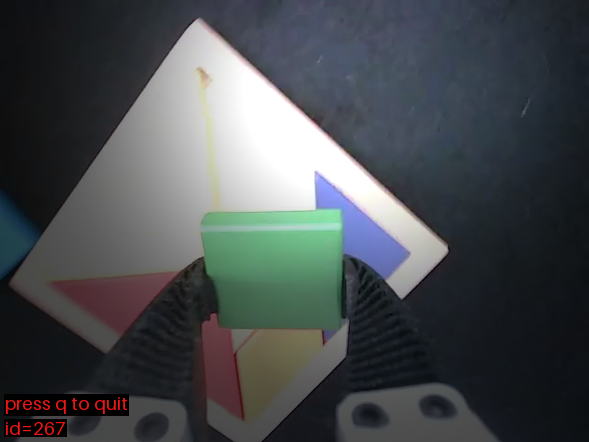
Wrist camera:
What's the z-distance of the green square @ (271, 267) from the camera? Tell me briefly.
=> 11.8 cm, roughly.
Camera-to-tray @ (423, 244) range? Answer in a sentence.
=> The tray @ (423, 244) sits about 15.8 cm away.
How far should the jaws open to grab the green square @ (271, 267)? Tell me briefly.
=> About 3.9 cm, judging by the image.
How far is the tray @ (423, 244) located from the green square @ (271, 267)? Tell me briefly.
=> Around 6.9 cm.
